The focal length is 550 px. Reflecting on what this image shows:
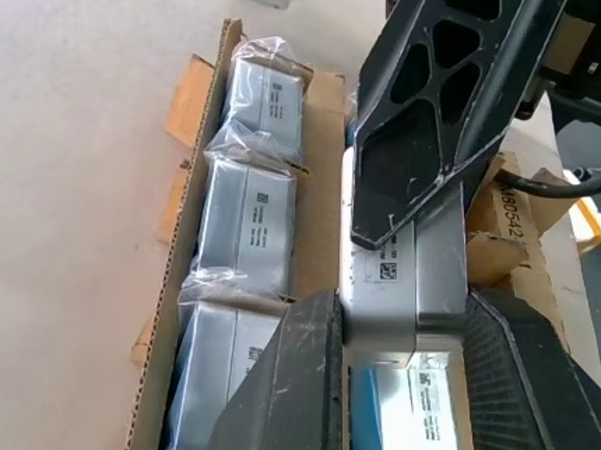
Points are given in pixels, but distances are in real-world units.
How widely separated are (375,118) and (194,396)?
2.56 inches

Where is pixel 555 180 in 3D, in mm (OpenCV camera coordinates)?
(101, -18, 213)

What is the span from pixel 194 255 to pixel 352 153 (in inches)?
2.18

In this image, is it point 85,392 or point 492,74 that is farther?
point 85,392

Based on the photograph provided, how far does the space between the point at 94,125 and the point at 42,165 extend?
0.03 meters

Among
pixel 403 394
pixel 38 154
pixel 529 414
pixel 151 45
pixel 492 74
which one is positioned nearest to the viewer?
pixel 529 414

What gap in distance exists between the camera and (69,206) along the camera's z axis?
0.17 m

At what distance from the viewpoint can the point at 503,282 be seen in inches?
7.44

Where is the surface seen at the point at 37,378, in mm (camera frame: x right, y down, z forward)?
(-65, 38, 138)

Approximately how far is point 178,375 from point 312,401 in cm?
6.2

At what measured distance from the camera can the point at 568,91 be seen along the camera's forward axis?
0.446ft

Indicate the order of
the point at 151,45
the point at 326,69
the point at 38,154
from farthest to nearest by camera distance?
1. the point at 326,69
2. the point at 151,45
3. the point at 38,154

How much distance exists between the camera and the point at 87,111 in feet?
0.63

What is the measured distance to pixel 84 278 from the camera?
0.16 meters

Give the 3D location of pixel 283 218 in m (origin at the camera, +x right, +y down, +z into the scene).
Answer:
(-0.004, -0.001, 0.150)

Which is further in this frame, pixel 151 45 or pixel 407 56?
pixel 151 45

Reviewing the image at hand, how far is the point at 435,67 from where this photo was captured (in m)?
0.10

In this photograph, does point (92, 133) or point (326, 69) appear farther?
point (326, 69)

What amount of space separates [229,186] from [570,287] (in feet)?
0.62

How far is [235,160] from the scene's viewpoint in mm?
156

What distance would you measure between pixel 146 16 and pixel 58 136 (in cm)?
7.6

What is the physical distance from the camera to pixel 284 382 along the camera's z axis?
0.223ft

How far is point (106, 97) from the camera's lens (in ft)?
0.66
